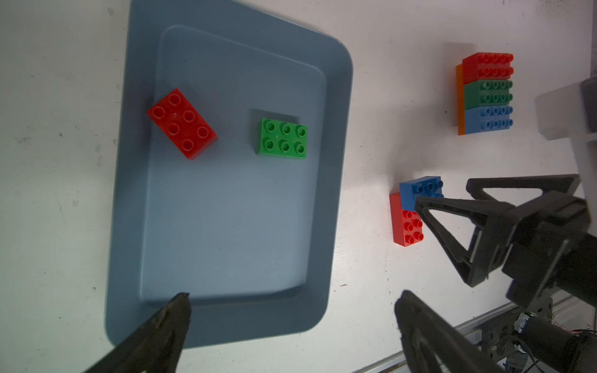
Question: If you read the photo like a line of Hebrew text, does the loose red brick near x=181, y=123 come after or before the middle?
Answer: after

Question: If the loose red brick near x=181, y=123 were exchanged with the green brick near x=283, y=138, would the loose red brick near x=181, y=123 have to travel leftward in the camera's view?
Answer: no

